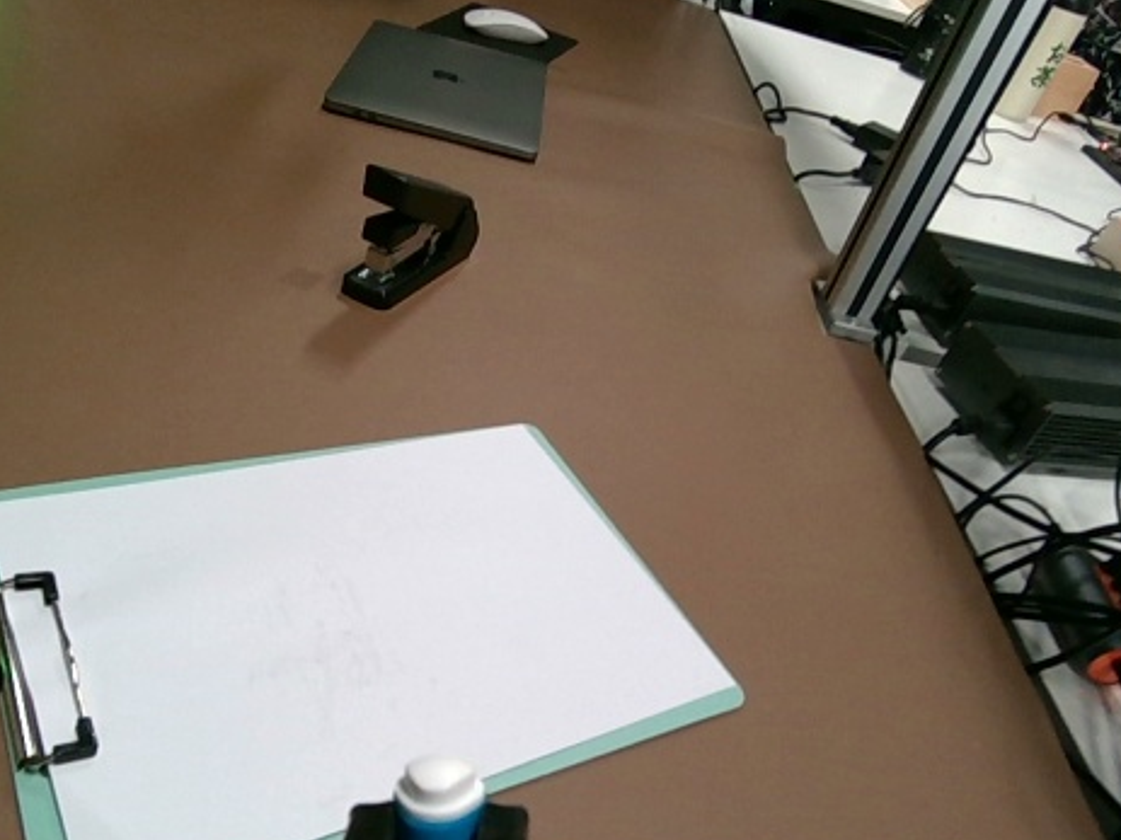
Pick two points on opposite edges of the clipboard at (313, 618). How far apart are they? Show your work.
Physical span ≈ 30.9 cm
Edges: (5, 723), (605, 519)
Apparent span = sqrt((605 - 5)^2 + (723 - 519)^2) = 634 px
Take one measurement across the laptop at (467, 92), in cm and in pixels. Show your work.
Physical span ≈ 21.0 cm
Edges: (346, 63), (541, 111)
Apparent span = sqrt((541 - 346)^2 + (111 - 63)^2) = 201 px
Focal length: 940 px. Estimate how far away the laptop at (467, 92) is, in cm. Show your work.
Distance from the camera = focal length * physical span / apparent span = 940 * 21.0 / 201 = 98.2 cm
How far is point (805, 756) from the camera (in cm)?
43.4
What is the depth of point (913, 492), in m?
0.63
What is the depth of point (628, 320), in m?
0.71
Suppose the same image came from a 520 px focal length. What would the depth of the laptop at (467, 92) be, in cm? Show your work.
Distance from the camera = focal length * physical span / apparent span = 520 * 21.0 / 201 = 54.3 cm
